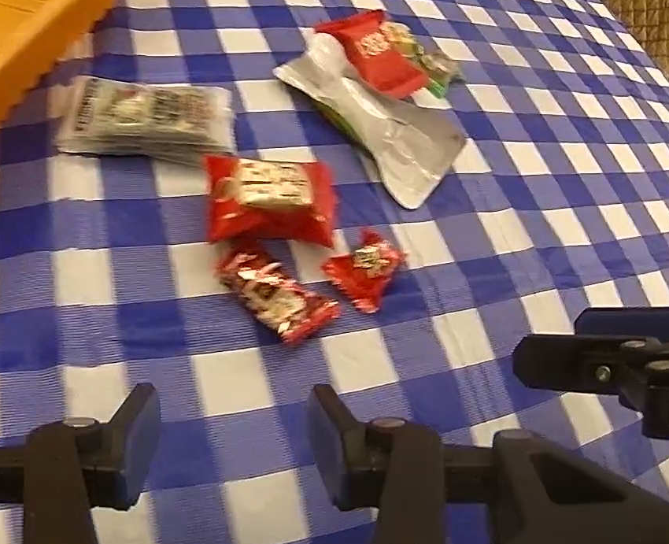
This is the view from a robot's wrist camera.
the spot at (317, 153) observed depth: 31.3 cm.
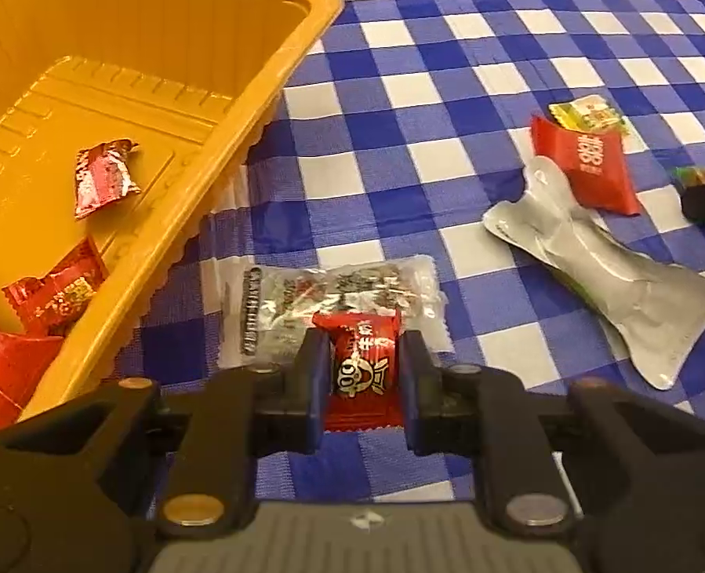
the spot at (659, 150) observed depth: 29.4 cm.
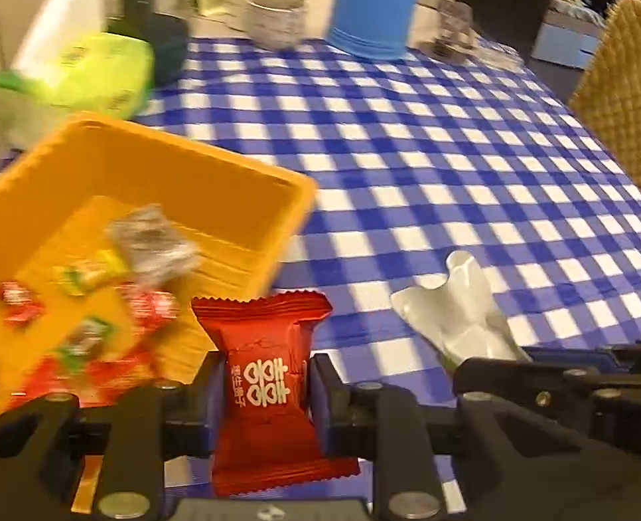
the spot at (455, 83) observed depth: 67.6 cm.
